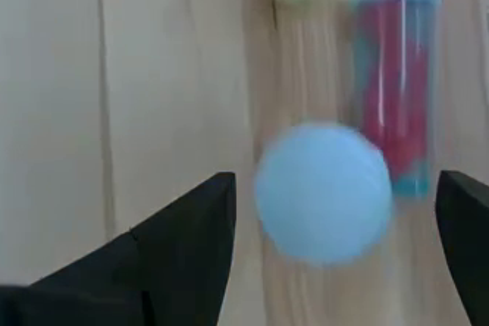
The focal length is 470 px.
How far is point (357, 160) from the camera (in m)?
0.090
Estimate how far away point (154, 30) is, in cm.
15.0
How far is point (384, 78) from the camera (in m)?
0.136
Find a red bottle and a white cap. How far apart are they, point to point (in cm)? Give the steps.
Red bottle: pixel (395, 81), depth ~ 13.5 cm
White cap: pixel (322, 194), depth ~ 8.8 cm
Difference across the image ~ 3.4 cm
Depth difference = 13.5 - 8.8 = 4.7 cm
Total distance = sqrt(difference across the image**2 + depth difference**2) = sqrt(3.4**2 + 4.7**2) = 5.8 cm
